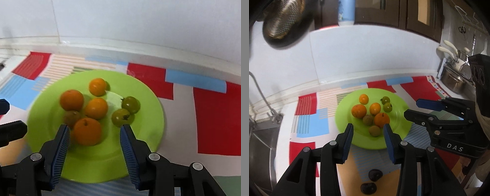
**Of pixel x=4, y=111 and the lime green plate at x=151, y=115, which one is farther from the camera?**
The lime green plate at x=151, y=115

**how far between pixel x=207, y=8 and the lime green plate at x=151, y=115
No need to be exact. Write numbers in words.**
Twenty-three centimetres

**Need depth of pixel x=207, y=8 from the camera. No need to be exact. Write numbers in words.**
Twenty-two centimetres

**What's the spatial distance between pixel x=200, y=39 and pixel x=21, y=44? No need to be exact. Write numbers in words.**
Forty-nine centimetres

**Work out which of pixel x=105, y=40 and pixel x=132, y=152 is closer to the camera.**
Pixel x=132, y=152

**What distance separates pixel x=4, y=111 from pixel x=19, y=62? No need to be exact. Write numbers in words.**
Thirty-three centimetres

